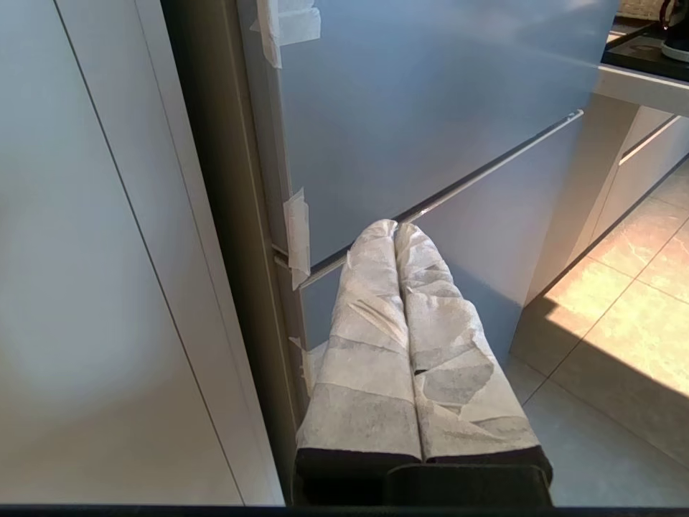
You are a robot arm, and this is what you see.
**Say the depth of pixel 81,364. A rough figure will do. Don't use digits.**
sixteen inches

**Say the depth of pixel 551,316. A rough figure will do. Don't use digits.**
fifty-six inches

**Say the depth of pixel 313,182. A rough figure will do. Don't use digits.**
fifteen inches

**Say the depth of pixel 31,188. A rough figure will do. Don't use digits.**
twelve inches

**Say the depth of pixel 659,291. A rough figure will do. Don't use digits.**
fifty-nine inches

